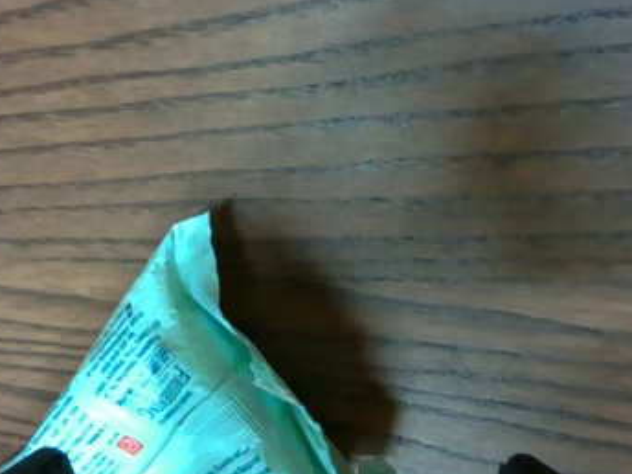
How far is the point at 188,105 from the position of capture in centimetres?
13.2

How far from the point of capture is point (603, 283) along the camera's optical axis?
0.123 meters

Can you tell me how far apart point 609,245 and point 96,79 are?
0.116 metres

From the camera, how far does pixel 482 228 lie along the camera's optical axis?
12.5cm

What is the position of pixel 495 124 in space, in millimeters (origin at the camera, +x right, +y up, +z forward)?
(35, 22, 120)

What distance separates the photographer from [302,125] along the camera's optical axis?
128 millimetres

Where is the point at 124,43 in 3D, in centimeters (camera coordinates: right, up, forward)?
(-4.3, 4.3, 13.2)

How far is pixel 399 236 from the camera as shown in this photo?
129mm

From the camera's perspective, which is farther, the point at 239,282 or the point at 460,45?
the point at 239,282

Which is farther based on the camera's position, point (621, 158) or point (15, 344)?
point (15, 344)

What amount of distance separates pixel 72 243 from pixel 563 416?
123 mm

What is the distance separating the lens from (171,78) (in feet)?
0.431

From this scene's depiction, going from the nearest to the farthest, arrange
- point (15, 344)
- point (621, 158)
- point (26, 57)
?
1. point (621, 158)
2. point (26, 57)
3. point (15, 344)

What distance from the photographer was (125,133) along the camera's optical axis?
5.39 inches

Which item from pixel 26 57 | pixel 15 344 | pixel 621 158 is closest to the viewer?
pixel 621 158

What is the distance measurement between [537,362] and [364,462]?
48 millimetres

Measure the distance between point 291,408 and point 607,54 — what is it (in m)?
0.091

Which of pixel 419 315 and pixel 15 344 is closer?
pixel 419 315

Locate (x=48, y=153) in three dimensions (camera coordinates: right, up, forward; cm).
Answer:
(-6.5, 2.0, 14.2)

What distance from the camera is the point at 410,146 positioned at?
0.124 m

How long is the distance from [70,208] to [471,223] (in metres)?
0.095

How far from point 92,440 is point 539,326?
0.101m

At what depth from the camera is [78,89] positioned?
13.7 cm
